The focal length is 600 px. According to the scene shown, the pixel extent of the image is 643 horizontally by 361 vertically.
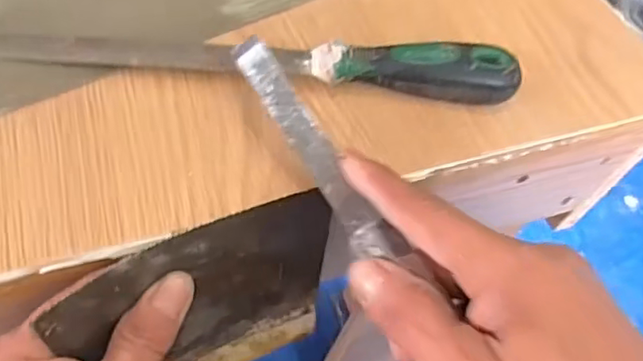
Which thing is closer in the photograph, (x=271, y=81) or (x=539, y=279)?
(x=539, y=279)

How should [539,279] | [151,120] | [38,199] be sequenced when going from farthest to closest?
[151,120]
[38,199]
[539,279]

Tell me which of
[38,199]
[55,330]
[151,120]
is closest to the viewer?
[55,330]

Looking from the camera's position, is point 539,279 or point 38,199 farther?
point 38,199

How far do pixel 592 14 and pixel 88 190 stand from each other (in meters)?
0.34

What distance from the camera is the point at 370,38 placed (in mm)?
369

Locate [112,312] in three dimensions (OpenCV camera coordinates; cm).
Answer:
(-9.2, 5.8, 25.9)

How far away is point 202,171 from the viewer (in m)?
0.29

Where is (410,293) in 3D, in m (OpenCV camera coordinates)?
(0.034, 0.044, 0.239)

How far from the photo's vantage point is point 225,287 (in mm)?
301

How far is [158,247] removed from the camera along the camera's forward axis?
0.884 ft

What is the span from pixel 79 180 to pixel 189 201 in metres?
0.05

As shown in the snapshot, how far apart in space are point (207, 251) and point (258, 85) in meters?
0.09

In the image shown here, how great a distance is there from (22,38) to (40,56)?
1.6 centimetres

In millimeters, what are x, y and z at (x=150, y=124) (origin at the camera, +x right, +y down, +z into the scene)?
(-90, -29, 305)

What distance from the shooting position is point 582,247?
3.574 ft

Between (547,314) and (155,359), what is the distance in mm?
158

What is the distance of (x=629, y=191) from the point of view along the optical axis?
1.16 metres

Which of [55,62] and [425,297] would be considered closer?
[425,297]

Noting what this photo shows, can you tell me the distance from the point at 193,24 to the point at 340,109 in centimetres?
10.2

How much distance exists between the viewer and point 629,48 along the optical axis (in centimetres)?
39.9

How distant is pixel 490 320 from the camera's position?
224 mm

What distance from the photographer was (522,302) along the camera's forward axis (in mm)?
215
